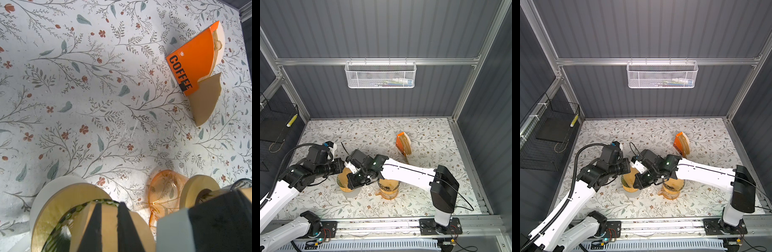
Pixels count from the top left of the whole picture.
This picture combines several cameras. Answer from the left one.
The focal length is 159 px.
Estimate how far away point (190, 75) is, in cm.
38.9
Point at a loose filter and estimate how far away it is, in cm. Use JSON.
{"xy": [206, 99], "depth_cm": 37.7}
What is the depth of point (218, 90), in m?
0.340
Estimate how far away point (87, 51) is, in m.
0.323
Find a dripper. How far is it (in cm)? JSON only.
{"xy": [45, 219], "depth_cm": 16.4}
